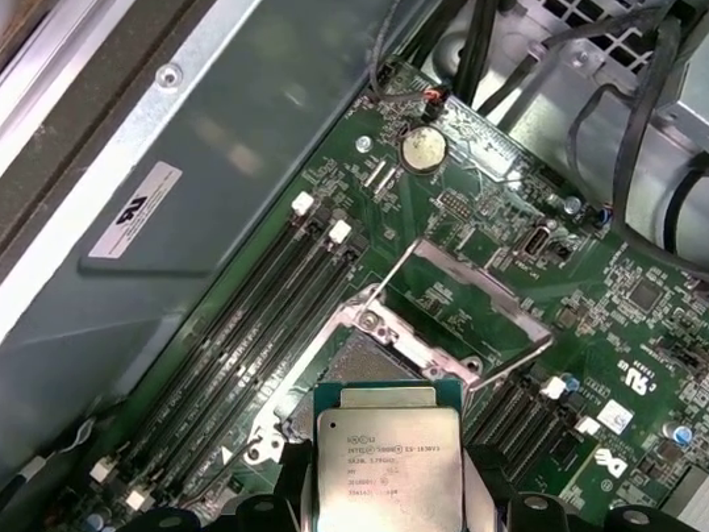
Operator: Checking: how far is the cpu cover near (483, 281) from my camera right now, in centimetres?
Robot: 24.0 cm
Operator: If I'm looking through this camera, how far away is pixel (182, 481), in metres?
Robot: 0.241 m
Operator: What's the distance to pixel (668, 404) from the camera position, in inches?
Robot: 9.3 in
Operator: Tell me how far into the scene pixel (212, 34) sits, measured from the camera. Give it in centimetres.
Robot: 9.6 cm
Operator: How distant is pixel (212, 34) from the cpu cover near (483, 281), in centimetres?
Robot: 17.5 cm
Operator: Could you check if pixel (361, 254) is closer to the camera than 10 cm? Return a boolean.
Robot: false
